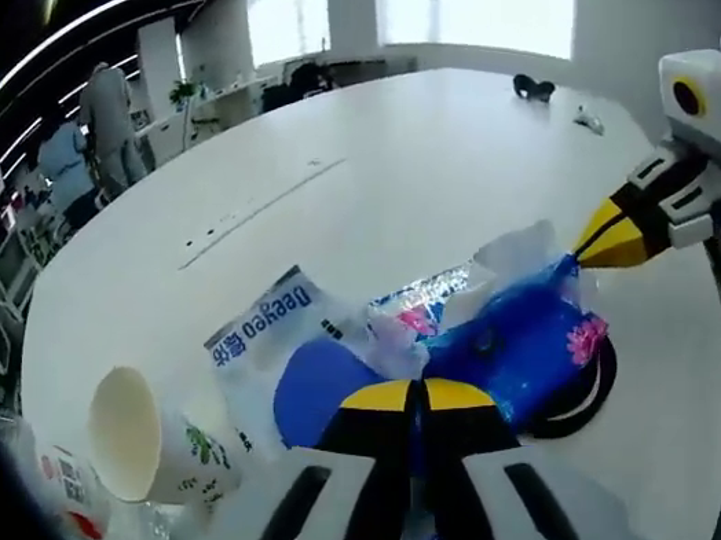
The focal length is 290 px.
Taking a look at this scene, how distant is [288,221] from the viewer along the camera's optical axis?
1.082ft

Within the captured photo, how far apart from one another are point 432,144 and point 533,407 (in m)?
0.436

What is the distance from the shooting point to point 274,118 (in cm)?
77.2

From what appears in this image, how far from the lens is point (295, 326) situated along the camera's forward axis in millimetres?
208

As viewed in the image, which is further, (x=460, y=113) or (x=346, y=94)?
(x=346, y=94)

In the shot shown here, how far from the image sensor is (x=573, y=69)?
1249 millimetres

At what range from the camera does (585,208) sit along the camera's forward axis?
27.6 cm

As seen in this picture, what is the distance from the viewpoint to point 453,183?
0.345 m

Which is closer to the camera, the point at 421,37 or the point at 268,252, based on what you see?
the point at 268,252

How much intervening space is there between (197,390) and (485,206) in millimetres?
335

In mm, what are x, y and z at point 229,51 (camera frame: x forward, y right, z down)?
(3387, -2327, -3431)

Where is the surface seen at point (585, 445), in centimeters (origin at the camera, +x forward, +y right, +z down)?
(11.4, 13.1, 11.3)

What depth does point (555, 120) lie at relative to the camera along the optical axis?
549 millimetres

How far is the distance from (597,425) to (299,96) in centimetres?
264.6

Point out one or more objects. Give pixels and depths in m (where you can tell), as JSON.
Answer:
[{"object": "red-labelled bottle", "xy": [70, 495]}, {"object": "white table", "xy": [394, 151], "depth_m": 0.441}, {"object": "white Deeyeo tissue pack", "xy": [270, 327], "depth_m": 0.205}, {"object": "black ring", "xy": [589, 399]}, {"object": "white paper cup", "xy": [132, 433]}, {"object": "blue plastic tissue pack", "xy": [524, 346], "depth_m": 0.139}]

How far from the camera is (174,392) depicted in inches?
7.41

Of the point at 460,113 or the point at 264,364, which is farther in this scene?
the point at 460,113

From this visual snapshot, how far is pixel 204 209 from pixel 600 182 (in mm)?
612
